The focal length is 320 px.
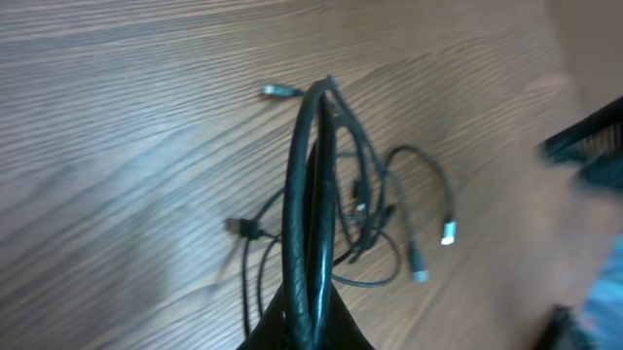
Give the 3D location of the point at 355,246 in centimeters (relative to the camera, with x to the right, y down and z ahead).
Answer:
(4.7, 7.6, 34.2)

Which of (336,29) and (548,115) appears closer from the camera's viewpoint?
(336,29)

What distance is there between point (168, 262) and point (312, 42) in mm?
266

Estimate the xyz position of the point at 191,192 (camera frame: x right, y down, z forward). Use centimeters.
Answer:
(-10.1, 1.4, 26.2)

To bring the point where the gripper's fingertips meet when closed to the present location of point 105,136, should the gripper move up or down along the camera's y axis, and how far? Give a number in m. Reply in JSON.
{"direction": "up", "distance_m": 0.063}

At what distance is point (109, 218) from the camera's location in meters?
0.23

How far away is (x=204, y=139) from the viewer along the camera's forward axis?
274mm

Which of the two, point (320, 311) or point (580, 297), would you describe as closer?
point (320, 311)

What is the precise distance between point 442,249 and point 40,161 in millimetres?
425

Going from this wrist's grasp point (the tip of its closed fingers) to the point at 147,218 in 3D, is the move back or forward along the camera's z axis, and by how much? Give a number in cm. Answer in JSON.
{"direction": "forward", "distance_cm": 14.8}

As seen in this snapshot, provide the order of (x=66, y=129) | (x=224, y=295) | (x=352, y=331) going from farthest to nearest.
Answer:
(x=224, y=295)
(x=66, y=129)
(x=352, y=331)

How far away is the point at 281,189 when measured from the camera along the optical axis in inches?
12.04

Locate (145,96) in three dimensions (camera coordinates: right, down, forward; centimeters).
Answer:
(-13.5, -6.4, 25.4)

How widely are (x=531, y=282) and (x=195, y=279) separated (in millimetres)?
542

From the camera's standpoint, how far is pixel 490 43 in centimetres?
55.9

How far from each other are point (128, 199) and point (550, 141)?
13.32 inches

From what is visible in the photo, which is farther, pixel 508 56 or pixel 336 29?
pixel 508 56

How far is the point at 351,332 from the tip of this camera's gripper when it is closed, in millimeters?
37

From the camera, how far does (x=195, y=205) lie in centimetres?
26.3

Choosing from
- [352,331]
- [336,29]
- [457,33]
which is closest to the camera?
[352,331]

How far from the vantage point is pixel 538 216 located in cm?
56.5

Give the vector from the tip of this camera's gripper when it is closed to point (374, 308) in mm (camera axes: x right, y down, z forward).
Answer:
(69, 112, 249)

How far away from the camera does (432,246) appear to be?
40.7 centimetres

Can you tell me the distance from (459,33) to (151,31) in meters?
0.46

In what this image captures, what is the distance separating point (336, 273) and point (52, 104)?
0.28m

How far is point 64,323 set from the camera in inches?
8.24

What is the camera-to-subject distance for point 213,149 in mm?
277
